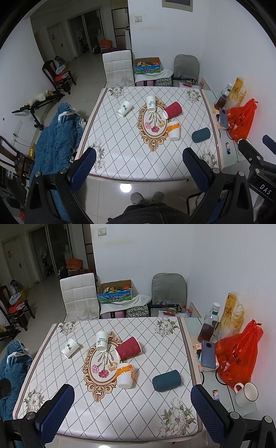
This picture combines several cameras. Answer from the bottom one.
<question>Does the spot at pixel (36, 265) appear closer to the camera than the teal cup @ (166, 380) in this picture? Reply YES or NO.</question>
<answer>NO</answer>
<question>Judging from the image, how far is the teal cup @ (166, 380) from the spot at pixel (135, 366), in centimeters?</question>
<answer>16.7</answer>
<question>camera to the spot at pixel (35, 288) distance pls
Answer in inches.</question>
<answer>134.9</answer>
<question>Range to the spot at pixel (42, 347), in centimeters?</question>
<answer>70.7</answer>
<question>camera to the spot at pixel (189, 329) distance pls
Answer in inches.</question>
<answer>31.5</answer>
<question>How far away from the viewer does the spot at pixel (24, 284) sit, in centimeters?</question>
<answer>320.7</answer>
